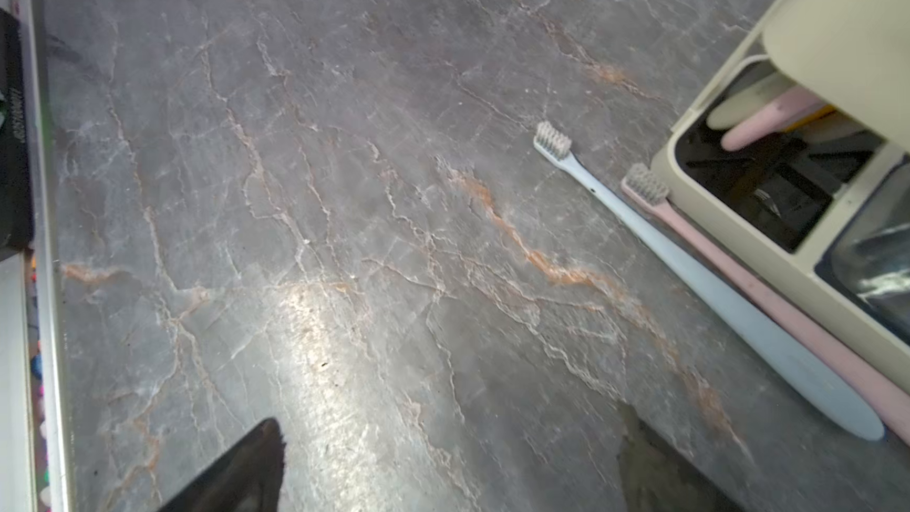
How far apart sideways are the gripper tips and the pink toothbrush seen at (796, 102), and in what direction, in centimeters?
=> right: 12.7 cm
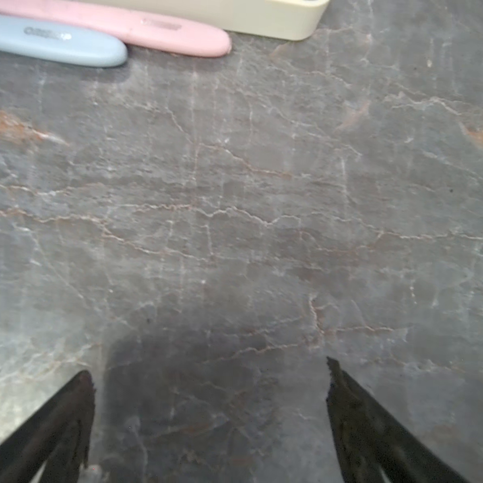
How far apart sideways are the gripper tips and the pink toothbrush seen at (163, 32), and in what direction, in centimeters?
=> left: 2.3 cm
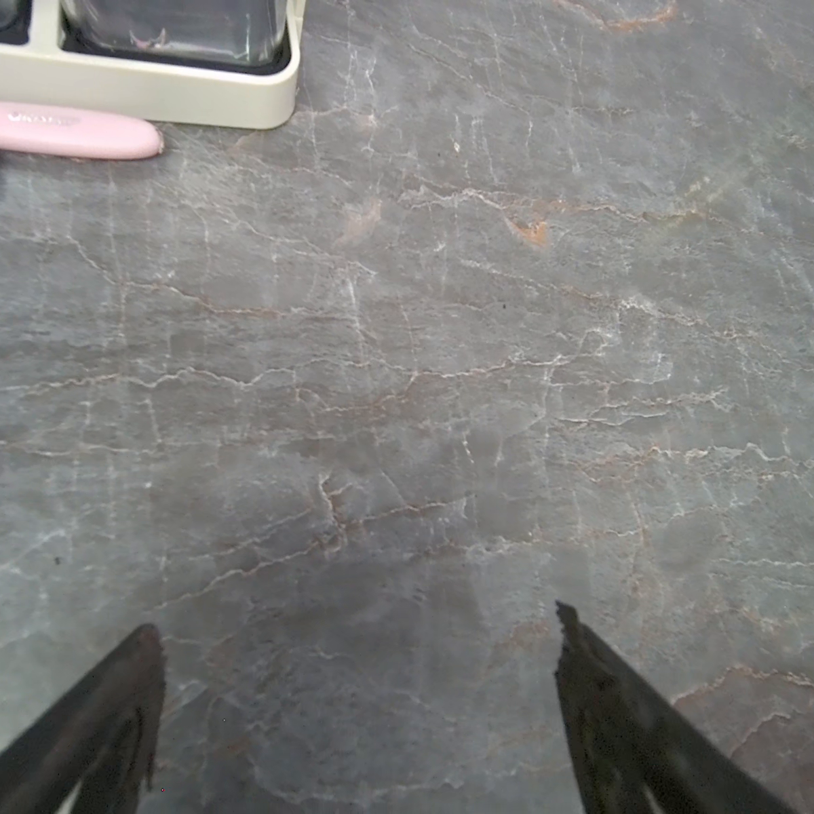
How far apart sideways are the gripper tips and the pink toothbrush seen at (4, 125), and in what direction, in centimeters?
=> left: 10.9 cm
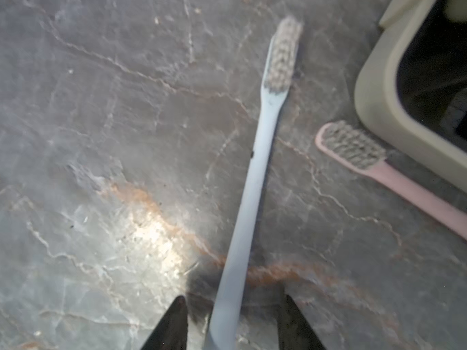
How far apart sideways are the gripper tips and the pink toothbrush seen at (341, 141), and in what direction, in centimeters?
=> right: 3.8 cm
